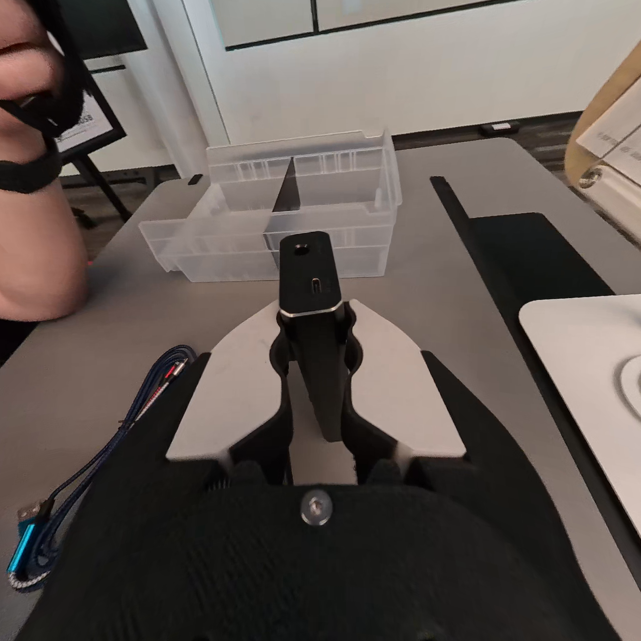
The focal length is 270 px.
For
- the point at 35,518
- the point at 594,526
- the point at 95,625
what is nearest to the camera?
the point at 95,625

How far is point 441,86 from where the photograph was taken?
2.166 metres

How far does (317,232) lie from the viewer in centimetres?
12.8

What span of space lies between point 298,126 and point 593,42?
2.247 metres

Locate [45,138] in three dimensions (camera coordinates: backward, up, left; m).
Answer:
(-0.218, 0.148, 0.223)

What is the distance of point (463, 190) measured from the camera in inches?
17.26

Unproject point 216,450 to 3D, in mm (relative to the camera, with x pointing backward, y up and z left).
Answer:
(-64, -31, 25)

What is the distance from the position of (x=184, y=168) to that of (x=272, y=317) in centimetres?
287.5

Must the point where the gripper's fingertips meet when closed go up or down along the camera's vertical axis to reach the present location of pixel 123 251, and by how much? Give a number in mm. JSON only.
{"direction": "up", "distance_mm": 110}

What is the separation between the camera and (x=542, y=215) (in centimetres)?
37.3

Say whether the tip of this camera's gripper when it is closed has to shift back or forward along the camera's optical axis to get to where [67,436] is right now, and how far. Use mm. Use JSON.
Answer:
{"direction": "forward", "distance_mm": 111}

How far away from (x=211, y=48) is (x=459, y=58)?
187.8 centimetres

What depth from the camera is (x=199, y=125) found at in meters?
2.229

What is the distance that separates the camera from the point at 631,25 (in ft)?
6.229

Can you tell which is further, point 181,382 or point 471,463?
point 181,382

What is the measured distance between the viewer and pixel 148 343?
31.6 centimetres

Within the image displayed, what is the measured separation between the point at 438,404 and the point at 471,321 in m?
0.241

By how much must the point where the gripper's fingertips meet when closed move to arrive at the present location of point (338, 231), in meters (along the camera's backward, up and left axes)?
(-0.138, 0.086, -0.020)

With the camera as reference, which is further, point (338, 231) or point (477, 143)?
point (477, 143)

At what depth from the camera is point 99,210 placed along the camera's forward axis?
2301mm

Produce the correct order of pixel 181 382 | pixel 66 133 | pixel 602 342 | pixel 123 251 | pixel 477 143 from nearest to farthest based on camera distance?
pixel 181 382
pixel 602 342
pixel 123 251
pixel 477 143
pixel 66 133

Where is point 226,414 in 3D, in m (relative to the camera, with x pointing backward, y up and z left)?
(-0.072, -0.025, 0.025)

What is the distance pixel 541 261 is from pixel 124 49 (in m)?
1.475

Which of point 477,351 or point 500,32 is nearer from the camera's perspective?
point 477,351

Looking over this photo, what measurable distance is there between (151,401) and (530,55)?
323.1 centimetres

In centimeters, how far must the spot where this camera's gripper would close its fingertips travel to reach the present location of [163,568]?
11.5

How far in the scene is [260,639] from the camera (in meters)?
0.037
